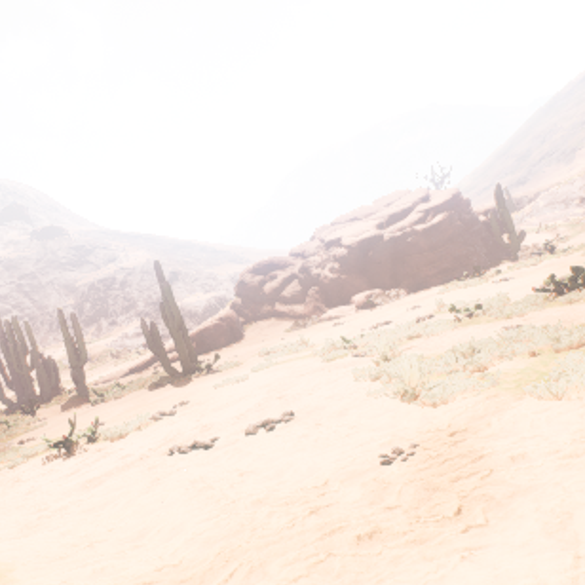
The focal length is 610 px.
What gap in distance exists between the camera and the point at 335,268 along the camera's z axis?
95.2 feet

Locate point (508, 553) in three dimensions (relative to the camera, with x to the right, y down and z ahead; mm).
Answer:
(1053, 1333, 3285)

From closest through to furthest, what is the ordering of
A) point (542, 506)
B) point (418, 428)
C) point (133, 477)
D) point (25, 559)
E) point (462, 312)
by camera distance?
point (542, 506) → point (25, 559) → point (418, 428) → point (133, 477) → point (462, 312)

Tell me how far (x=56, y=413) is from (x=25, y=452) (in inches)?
347

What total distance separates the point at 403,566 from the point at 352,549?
457 millimetres

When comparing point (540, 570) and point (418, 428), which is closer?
point (540, 570)

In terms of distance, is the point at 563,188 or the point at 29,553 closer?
the point at 29,553

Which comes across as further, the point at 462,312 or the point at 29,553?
the point at 462,312

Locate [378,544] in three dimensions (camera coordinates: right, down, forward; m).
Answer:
(0.49, 1.53, 3.76)

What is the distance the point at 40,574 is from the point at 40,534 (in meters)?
1.23

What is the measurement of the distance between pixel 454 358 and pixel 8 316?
59.1 meters

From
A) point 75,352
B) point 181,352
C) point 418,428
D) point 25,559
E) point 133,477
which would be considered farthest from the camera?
point 75,352

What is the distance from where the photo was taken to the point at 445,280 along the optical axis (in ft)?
91.8

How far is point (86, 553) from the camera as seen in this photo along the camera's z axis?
473cm

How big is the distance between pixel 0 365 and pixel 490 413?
28.8 metres

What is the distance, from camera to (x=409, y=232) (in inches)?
1134

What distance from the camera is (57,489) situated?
7506mm

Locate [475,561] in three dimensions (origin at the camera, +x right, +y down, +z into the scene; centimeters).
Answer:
(90, 139, 330)

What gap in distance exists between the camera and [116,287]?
6141 centimetres

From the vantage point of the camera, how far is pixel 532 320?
1098 centimetres

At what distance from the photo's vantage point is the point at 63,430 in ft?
45.6

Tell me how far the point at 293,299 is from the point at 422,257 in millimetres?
6198

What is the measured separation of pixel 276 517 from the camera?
455 cm
